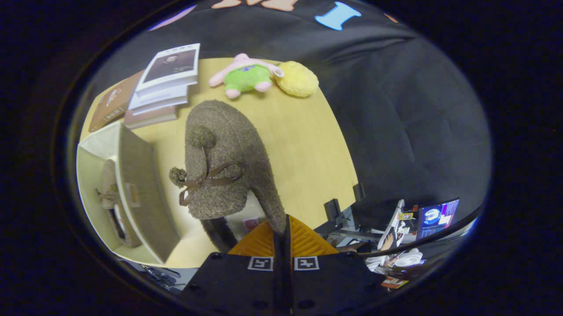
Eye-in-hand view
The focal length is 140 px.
Question: Say how far the point at (376, 215) is from the point at (375, 209). [centimeters] No need to be exact. Don't use digits.
Answer: twelve centimetres

Question: Say how far the point at (342, 142) is from the point at (161, 156). [centimeters] No need to be exact. Don't use digits.
Answer: sixty-three centimetres

Question: Say how far the point at (232, 80) is from the point at (297, 129). [centimeters] No need to be exact. Don't use digits.
Answer: twenty-eight centimetres

Question: Between the point at (297, 129) and the point at (376, 215), which is further from where the shot was taken?
Answer: the point at (376, 215)

Question: quick check: the point at (342, 142) or the point at (375, 209) closer to cam?
Answer: the point at (342, 142)

